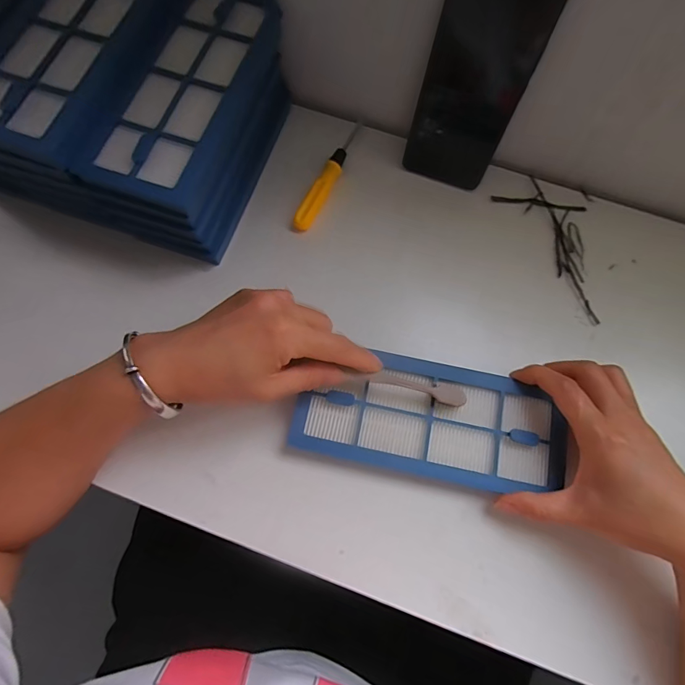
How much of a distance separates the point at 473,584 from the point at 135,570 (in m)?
0.448

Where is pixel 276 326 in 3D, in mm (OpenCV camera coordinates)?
(-41, -10, 246)

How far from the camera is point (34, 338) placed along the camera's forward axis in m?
0.642

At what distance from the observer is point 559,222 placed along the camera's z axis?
0.377 m

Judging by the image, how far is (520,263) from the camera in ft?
1.234

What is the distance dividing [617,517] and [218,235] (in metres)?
0.363

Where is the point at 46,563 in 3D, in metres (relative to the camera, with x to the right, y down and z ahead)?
(-0.556, 0.415, 0.747)

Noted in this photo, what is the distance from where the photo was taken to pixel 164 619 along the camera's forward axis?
1.694 feet

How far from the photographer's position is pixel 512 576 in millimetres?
298

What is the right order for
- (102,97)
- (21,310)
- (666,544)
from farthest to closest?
(21,310), (102,97), (666,544)

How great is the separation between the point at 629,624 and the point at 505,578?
86 millimetres

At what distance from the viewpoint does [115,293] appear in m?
0.693

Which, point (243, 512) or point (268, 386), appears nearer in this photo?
point (268, 386)

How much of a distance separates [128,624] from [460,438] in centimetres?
49.2

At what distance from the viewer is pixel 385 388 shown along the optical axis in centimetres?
31.7

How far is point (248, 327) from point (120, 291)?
0.560m

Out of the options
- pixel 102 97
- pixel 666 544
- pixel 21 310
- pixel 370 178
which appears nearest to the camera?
pixel 666 544

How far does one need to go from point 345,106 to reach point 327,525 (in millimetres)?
387

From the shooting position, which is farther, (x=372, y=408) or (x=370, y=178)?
(x=370, y=178)

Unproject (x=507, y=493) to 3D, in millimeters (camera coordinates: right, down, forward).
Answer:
(121, 110, 291)

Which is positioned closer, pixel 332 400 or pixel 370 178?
pixel 332 400

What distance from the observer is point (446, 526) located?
0.303 m

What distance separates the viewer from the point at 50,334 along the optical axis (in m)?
0.660
